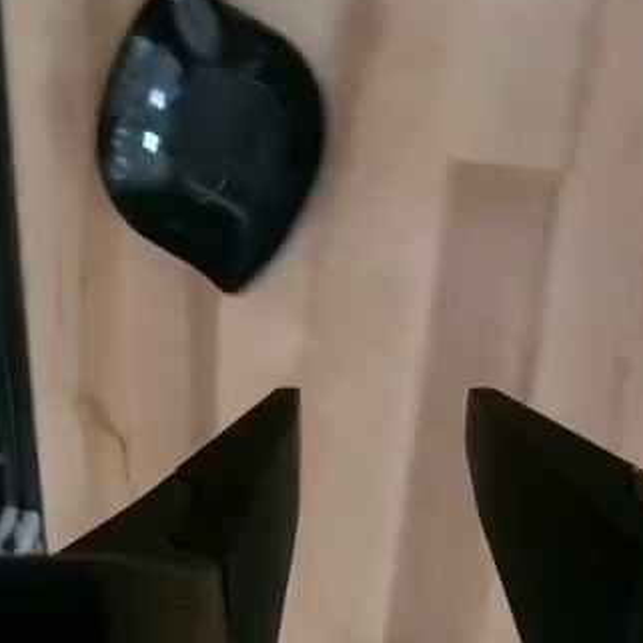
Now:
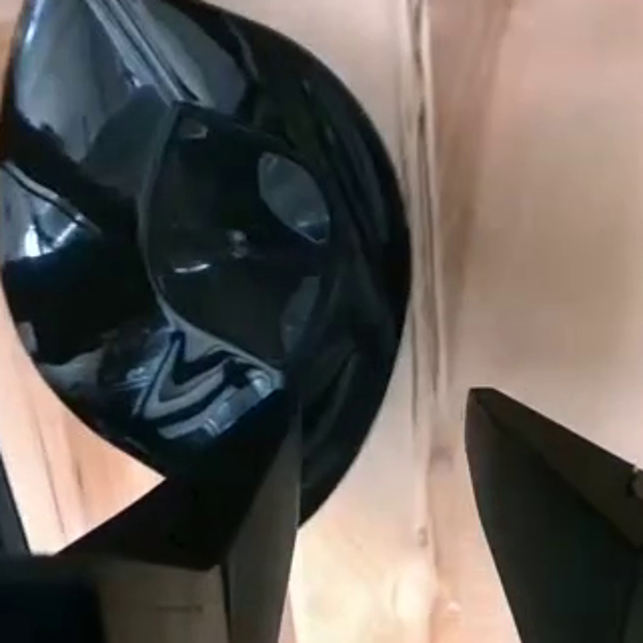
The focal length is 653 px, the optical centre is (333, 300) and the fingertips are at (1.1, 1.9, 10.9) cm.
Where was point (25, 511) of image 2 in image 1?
[30, 315]
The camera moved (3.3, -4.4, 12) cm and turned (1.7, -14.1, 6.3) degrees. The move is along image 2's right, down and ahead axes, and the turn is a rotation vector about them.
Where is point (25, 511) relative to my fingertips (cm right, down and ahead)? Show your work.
Same point in image 1: (30, 315)
Lens distortion: small
Corrected for the turn = (30, 315) rotated by (-1.7, 14.1, -6.3) degrees = (212, 355)
Shift in x = 212 - 25 = 187 px
Pixels from centre = 212 - 333 = -121 px
Depth = (focal length * move right - pixels from centre * move ahead) / shift = (653 * 3.3 - (-121) * 12) / 187 = (2154.9 - (-1452)) / 187 = 3606.9 / 187 = 19.3 cm
Right of the camera = (x - centre x) * depth / focal length = (25 - 333) * 19.3 / 653 = -9.1 cm
Down from the camera = (y - centre y) * depth / focal length = (511 - 300) * 19.3 / 653 = 6.2 cm
Offset = (right, down, depth) - fingertips = (-9.1, 6.2, 19.3) - (1.1, 1.9, 10.9) = (-10.2, 4.3, 8.4) cm
Is that point where the fingertips would close? no
